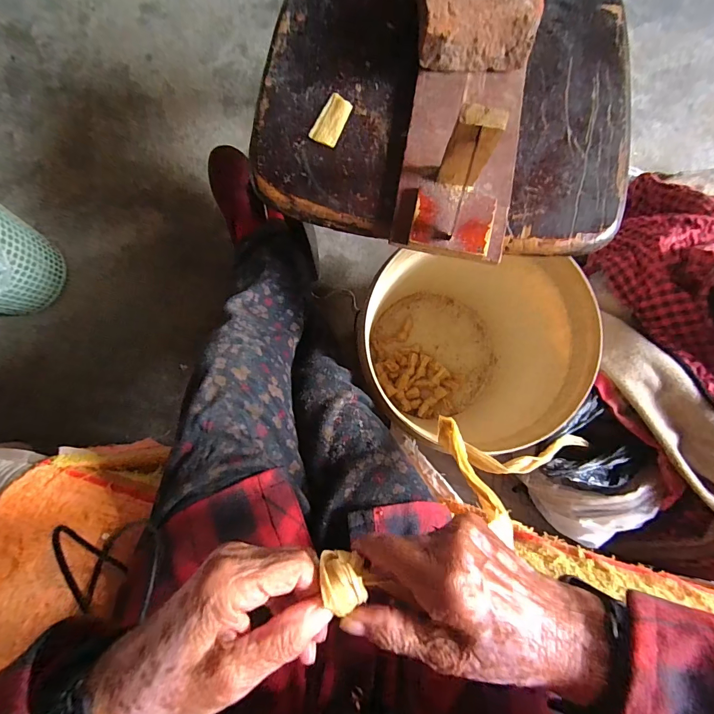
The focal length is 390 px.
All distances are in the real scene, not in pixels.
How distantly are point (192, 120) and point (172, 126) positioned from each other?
0.048 metres

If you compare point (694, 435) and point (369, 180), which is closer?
point (369, 180)

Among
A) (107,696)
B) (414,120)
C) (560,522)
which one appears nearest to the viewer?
(107,696)

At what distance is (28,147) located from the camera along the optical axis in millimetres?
901

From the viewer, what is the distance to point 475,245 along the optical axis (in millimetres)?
400

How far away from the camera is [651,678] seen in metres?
0.189

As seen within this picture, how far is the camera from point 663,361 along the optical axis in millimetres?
517

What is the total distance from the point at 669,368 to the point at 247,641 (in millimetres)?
578

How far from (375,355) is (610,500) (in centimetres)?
46.2

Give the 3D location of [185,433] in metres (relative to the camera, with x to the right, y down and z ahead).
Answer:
(-0.170, 0.075, 0.384)

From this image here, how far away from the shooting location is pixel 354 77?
0.450 m

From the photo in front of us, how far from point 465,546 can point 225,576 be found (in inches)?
4.97

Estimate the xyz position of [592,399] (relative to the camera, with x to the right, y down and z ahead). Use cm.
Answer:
(31.6, 5.7, 52.0)

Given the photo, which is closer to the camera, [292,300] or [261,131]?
[261,131]

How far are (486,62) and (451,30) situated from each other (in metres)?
0.065

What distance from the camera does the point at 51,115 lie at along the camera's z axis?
0.909m

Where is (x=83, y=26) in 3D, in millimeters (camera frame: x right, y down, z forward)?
(-657, -794, 934)

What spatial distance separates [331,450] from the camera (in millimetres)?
433

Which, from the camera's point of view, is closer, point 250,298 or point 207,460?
point 207,460

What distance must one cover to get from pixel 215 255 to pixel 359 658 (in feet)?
2.655

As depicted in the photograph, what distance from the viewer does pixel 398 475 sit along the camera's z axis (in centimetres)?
42.4

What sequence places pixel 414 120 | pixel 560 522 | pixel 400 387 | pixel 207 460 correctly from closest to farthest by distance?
pixel 207 460
pixel 414 120
pixel 560 522
pixel 400 387

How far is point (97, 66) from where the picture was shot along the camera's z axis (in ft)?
3.021
